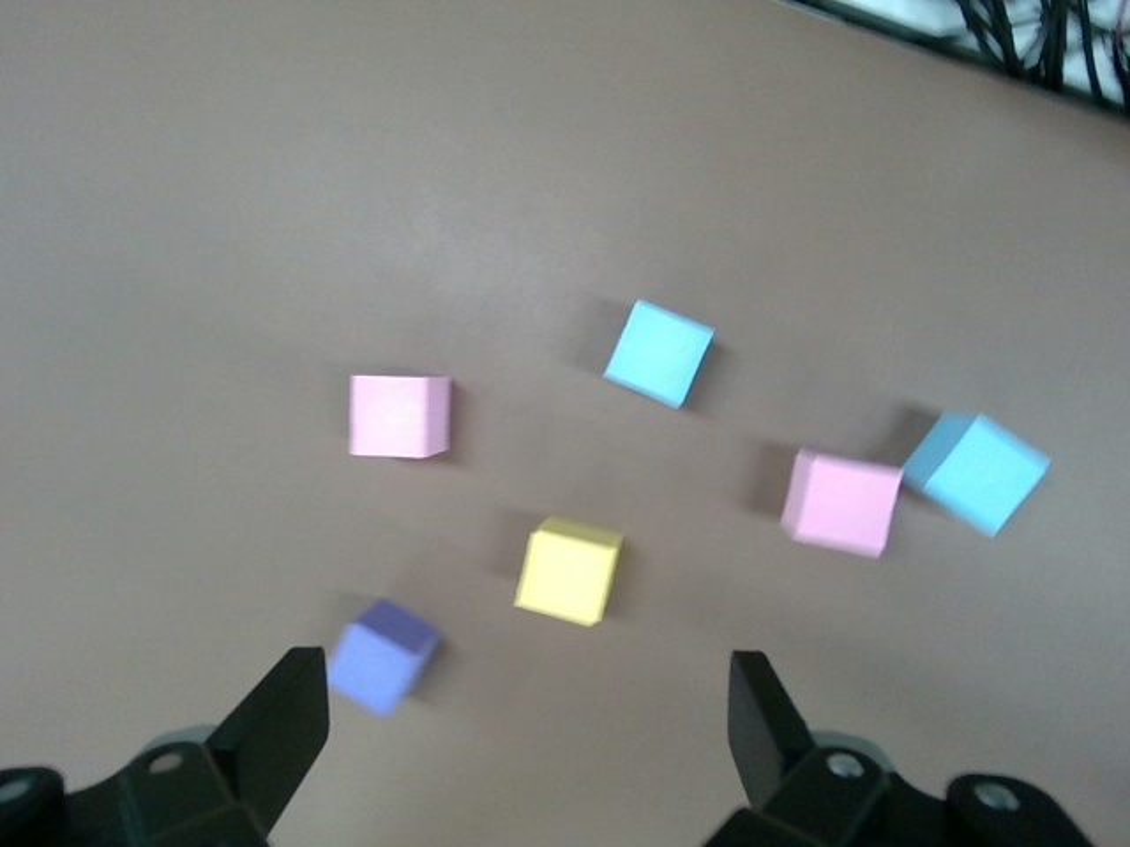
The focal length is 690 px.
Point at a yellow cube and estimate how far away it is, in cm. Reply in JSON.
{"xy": [571, 556], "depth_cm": 51.9}
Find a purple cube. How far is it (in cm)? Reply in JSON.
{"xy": [382, 652], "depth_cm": 54.8}
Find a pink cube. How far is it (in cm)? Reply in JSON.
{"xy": [841, 498], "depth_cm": 49.1}
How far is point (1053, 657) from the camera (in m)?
0.535
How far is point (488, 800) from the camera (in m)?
0.610
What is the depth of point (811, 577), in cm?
55.6
